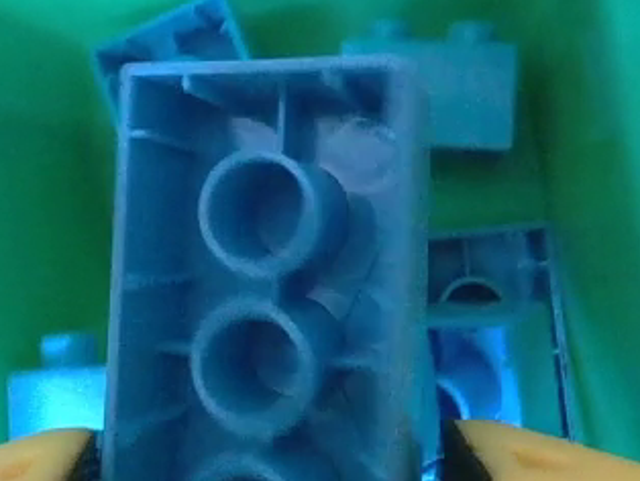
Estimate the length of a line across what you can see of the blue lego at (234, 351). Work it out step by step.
True size ≈ 3.3 cm
Opposite edges: (110, 345), (406, 360)
Size in pixels = √((406 - 110)² + (360 - 345)²) = 296 px
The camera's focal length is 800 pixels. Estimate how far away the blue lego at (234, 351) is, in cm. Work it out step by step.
Distance from the camera = focal length · true size / size in pixels = 800 · 3.3 / 296 = 8.9 cm
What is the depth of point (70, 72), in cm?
15.8
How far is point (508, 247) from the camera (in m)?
0.139
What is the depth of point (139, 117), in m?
0.093
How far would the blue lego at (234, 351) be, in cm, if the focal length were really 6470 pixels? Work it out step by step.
Distance from the camera = focal length · true size / size in pixels = 6470 · 3.3 / 296 = 72.1 cm
